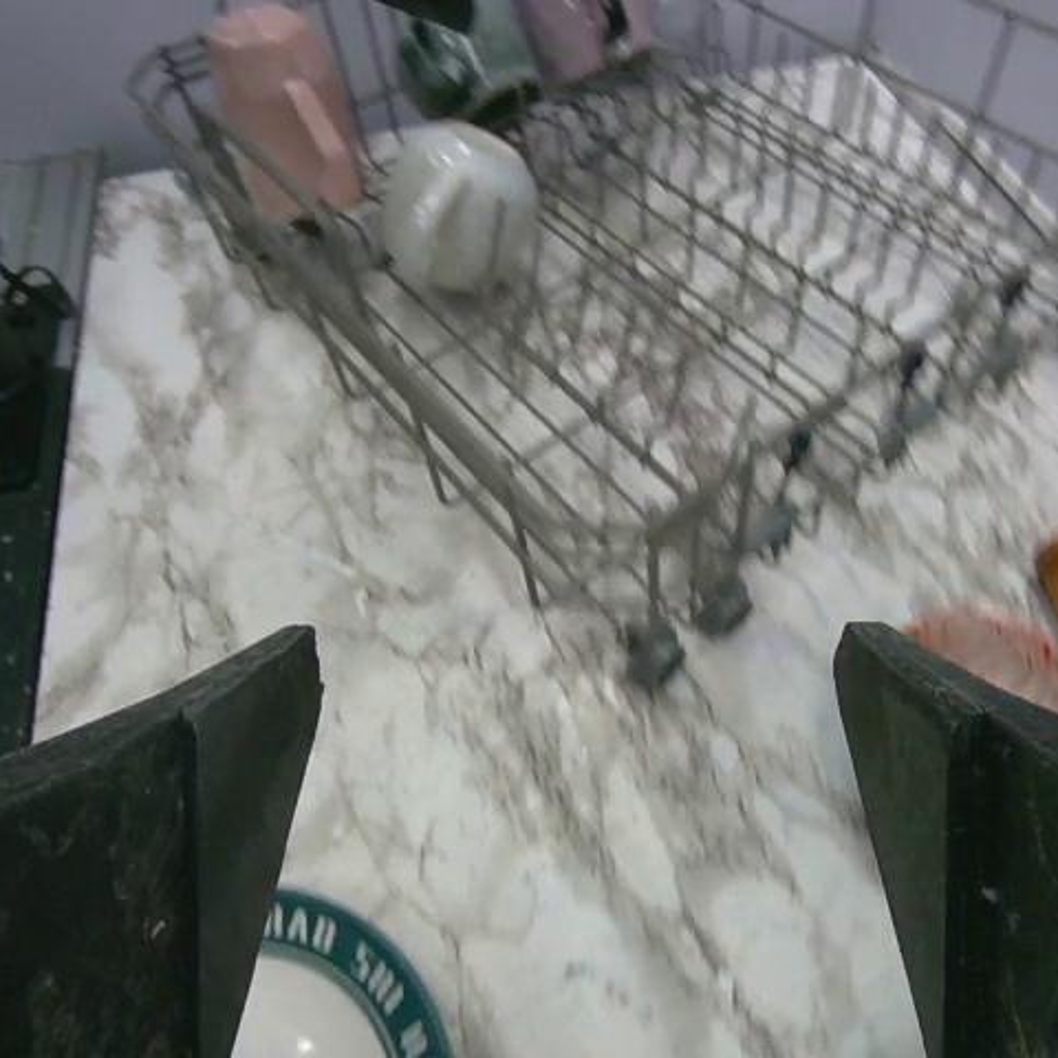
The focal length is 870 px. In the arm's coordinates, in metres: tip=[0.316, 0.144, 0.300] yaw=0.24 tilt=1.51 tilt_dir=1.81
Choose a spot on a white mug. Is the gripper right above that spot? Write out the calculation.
White mug: at (461, 192)
Spot straight below the gripper: (600, 956)
Gap right in the picture ≈ -0.082 m
Gap up in the picture ≈ 0.402 m
Picture right, in the arm's axes = (cos(yaw), sin(yaw)) = (cos(0.24), sin(0.24)) = (0.971, 0.238)
Picture up, in the arm's axes = (-sin(yaw), cos(yaw)) = (-0.238, 0.971)
Move = gap right * picture right + gap up * picture up = -0.082 * (0.971, 0.238) + 0.402 * (-0.238, 0.971) = (-0.175, 0.371) m
Target = tip + move = (0.316, 0.144) + (-0.175, 0.371) = (0.141, 0.515) m
Length of the move = sqrt((-0.175)^2 + 0.371^2) = 0.410 m
Lined up (within 0.02 m)? 0.410 >= 0.02, so no
